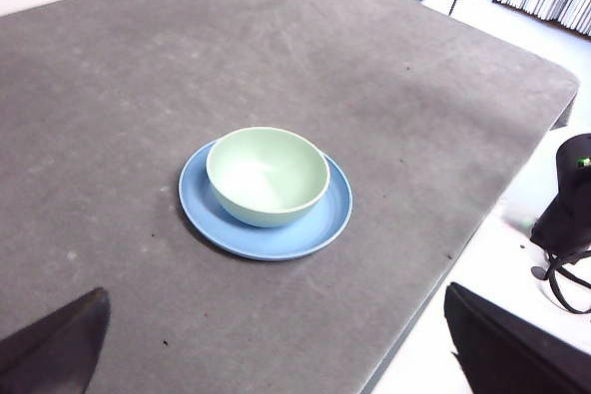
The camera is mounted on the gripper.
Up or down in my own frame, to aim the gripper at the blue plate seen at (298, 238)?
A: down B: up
A: down

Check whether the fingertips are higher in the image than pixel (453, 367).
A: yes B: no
A: yes

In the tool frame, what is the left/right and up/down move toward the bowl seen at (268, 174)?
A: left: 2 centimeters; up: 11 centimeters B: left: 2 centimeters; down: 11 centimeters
B: left: 2 centimeters; down: 11 centimeters

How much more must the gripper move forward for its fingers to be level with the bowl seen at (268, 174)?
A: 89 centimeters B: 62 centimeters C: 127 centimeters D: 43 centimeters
D: 43 centimeters

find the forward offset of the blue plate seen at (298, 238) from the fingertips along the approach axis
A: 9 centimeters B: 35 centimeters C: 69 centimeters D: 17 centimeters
B: 35 centimeters

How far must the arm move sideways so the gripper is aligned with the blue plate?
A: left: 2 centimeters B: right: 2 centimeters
B: right: 2 centimeters

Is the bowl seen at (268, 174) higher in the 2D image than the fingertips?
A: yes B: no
A: yes

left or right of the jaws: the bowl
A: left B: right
A: left

